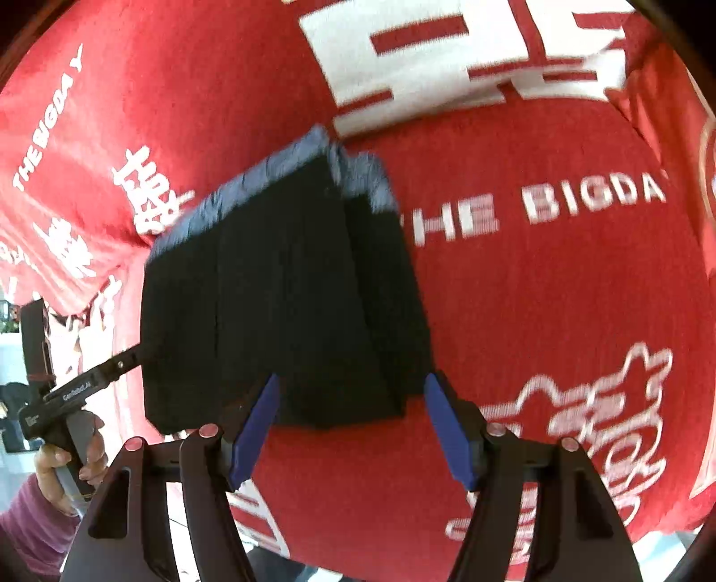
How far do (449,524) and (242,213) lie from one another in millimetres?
274

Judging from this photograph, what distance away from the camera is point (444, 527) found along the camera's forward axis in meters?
0.145

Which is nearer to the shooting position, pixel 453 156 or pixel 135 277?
pixel 453 156

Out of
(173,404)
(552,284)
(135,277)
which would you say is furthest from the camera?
(135,277)

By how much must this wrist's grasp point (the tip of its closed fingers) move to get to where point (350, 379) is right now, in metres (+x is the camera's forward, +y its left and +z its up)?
(0.007, 0.001, -0.002)

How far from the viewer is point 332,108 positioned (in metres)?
0.182

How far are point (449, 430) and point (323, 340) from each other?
0.081 m

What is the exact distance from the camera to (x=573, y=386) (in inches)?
4.96

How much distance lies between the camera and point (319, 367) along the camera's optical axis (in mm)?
142

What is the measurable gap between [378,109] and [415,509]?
310mm

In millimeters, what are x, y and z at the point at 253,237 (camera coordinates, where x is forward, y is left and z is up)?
(170, 64, 44)

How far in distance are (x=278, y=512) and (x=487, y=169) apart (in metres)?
0.350

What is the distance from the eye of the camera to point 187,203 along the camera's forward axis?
0.886ft

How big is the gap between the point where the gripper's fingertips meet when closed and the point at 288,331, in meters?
0.047

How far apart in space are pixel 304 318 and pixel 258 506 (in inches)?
8.77

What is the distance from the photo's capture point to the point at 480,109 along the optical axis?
6.87 inches

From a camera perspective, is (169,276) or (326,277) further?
(169,276)

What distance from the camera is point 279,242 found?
0.519 feet

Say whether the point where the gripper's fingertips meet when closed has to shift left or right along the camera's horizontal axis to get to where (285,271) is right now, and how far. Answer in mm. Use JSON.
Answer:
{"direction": "left", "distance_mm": 39}

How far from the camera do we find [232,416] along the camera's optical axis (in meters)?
0.081

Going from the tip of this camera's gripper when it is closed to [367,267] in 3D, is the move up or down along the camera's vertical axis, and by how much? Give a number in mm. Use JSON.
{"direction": "up", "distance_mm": 56}

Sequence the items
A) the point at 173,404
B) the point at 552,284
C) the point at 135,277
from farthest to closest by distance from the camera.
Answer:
the point at 135,277
the point at 173,404
the point at 552,284

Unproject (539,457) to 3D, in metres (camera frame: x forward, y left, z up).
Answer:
(0.061, -0.060, -0.048)

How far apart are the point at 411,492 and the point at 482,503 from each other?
143 millimetres

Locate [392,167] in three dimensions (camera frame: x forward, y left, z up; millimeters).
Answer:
(204, -34, 112)

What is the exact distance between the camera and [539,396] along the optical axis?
13.6cm
